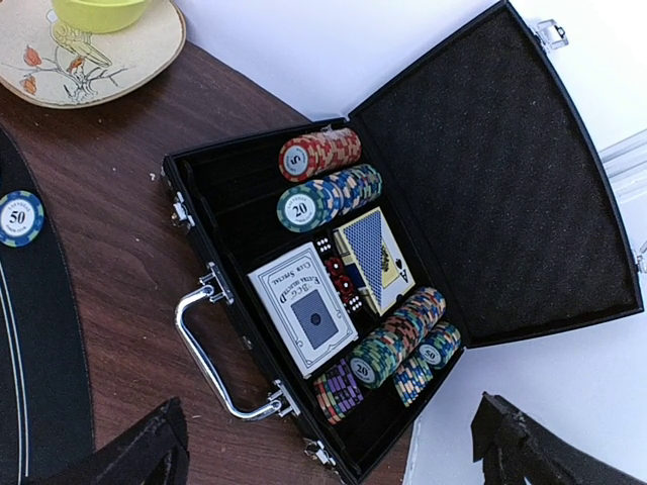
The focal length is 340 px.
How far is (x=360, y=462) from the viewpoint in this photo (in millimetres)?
242

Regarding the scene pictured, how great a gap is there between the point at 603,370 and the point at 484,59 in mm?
312

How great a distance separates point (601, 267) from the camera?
0.244 m

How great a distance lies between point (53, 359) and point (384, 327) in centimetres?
26.4

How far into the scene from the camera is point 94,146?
0.219m

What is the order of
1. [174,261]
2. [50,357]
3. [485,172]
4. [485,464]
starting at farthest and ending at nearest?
1. [485,172]
2. [174,261]
3. [50,357]
4. [485,464]

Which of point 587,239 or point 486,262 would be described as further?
point 486,262

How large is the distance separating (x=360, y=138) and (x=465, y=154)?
0.111m

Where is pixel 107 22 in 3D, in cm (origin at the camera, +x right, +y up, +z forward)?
(-19.1, 18.7, 21.2)

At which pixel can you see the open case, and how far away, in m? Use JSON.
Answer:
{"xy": [485, 172], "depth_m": 0.291}

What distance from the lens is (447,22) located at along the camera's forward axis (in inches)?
9.98

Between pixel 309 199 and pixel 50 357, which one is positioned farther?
pixel 309 199

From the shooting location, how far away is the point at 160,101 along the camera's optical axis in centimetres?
26.5

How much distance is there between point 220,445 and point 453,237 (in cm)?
28.6

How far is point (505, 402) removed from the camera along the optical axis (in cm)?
8.0

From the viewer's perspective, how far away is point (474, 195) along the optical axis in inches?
12.08

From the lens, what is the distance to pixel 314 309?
0.868ft

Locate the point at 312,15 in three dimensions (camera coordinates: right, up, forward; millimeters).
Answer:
(-15, 211, 276)
